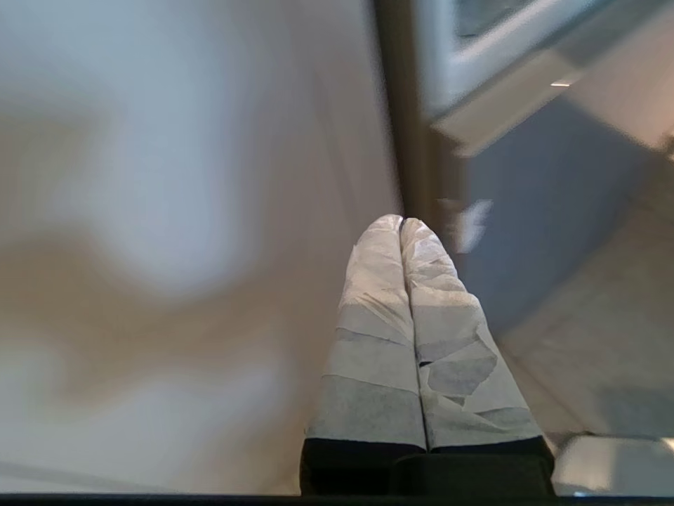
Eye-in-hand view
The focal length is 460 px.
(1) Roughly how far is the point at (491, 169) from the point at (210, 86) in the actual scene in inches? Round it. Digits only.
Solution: 13
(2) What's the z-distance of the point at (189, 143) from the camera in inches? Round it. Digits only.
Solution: 13
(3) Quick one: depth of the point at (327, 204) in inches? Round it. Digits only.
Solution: 19
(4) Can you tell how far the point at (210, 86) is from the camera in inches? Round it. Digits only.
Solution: 13
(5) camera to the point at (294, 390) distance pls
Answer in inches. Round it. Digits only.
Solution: 30
